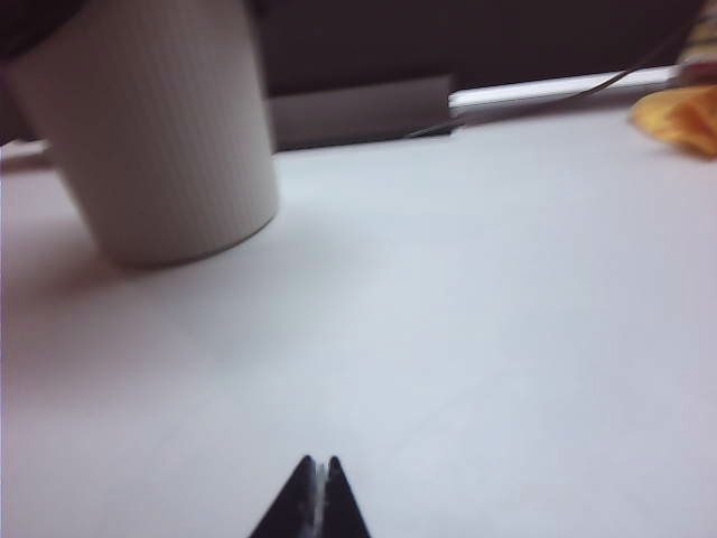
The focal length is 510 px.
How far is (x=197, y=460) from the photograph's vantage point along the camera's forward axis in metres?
0.285

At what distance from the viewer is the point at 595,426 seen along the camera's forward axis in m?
0.262

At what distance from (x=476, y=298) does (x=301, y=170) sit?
0.358 meters

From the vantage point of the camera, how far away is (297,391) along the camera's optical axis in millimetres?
317

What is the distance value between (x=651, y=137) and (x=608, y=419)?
16.54 inches

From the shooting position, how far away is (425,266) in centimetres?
41.5

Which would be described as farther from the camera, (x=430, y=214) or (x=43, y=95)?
(x=430, y=214)

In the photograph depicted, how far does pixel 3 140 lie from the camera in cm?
99.9

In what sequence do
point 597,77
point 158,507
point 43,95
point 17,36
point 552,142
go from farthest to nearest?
point 597,77
point 552,142
point 43,95
point 17,36
point 158,507

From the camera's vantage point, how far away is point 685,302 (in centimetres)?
33.0

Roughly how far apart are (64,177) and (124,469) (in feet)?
0.956

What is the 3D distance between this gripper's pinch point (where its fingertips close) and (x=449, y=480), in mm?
175

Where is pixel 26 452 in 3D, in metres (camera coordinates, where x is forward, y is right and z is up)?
(0.309, -0.205, -0.112)

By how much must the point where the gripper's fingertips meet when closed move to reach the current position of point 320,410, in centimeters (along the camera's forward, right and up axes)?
(20.5, -1.7, -4.7)

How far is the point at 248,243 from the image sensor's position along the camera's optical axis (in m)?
0.501

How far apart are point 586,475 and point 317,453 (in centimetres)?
13.4

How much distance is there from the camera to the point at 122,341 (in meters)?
0.392

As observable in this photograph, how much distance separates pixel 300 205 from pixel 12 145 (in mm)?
797

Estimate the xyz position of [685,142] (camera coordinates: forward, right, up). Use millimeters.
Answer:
(529, 331, 129)

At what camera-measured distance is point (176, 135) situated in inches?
16.54

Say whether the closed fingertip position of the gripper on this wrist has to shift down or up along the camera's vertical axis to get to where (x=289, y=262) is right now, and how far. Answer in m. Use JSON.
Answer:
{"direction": "up", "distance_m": 0.041}

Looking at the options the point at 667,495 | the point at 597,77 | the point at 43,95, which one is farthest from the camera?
the point at 597,77

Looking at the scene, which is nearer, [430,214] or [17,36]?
[17,36]

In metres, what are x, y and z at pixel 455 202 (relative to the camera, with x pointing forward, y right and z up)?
(0.507, 0.090, 0.065)

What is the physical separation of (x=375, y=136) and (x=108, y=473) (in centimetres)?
53.8

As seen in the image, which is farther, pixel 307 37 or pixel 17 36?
pixel 307 37

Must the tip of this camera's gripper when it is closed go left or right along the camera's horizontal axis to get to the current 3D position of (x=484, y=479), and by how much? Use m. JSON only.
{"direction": "right", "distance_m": 0.067}
